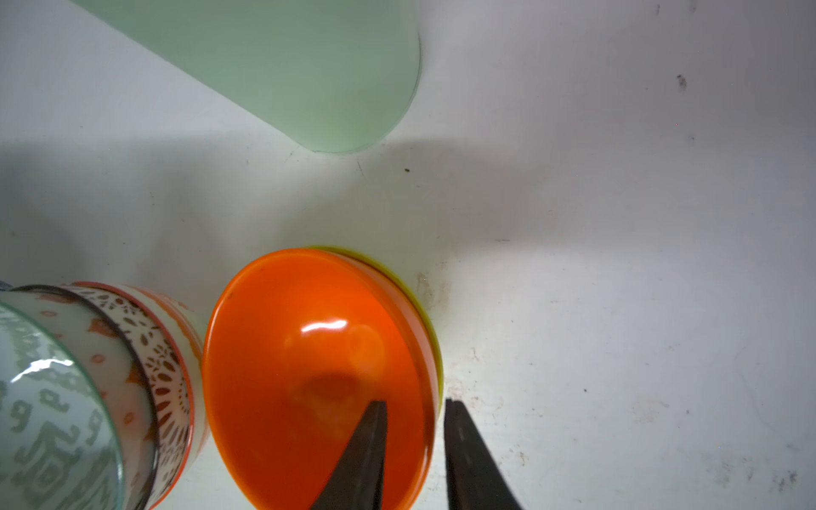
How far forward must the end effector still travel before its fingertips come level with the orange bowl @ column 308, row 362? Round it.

Roughly 5 centimeters

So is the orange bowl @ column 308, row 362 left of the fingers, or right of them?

Left

